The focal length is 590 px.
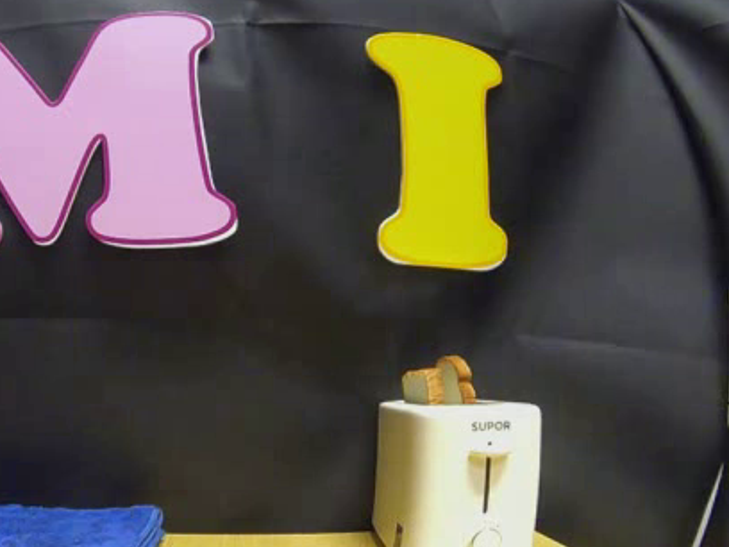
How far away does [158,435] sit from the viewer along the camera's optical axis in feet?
1.816

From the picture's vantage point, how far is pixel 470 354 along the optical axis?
0.626 m

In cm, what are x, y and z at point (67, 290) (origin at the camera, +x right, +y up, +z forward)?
(-30.8, -1.4, 54.0)

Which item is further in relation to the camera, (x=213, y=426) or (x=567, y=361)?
(x=567, y=361)

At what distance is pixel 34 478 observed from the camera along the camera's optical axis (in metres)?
0.516

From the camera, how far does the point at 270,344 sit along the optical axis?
58.6 cm

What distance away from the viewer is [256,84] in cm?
60.1

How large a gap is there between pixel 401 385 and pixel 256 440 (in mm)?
171

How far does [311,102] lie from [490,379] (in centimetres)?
37.9

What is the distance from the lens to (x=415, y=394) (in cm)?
54.8

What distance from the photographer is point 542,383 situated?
639mm

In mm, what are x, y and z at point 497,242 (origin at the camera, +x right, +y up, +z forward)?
(152, 44, 632)

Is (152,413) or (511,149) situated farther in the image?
(511,149)

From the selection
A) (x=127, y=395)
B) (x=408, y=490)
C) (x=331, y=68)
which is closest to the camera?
(x=408, y=490)

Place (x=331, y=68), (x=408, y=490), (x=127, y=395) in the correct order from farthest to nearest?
(x=331, y=68) → (x=127, y=395) → (x=408, y=490)

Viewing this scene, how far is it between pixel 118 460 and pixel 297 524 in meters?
0.220

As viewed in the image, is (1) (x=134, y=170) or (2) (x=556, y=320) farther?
(2) (x=556, y=320)

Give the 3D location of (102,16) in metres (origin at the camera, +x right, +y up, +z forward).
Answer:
(-0.255, 0.362, 0.579)

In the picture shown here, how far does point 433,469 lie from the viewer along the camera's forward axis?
1.409 feet

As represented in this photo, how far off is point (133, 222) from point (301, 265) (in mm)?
180

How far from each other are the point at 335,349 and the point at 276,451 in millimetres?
138

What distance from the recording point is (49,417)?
1.726ft

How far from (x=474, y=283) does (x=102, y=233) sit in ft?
1.312
